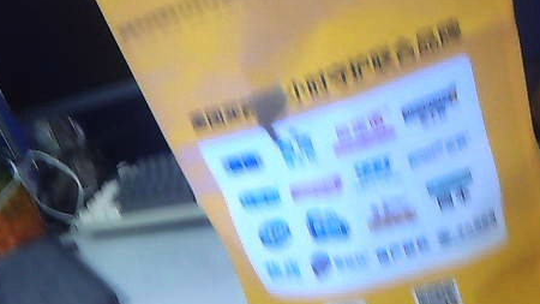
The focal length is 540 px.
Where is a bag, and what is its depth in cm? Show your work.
Position in the image: (321, 48)
Edges: (197, 197), (529, 125)
Size in the image = √((529 - 197)² + (197 - 125)²) = 340 px
True size ≈ 14.5 cm
Distance = focal length · true size / size in the image = 540 · 14.5 / 340 = 23.0 cm
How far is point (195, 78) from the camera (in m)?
0.226
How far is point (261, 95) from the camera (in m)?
0.222
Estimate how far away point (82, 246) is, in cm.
74.4
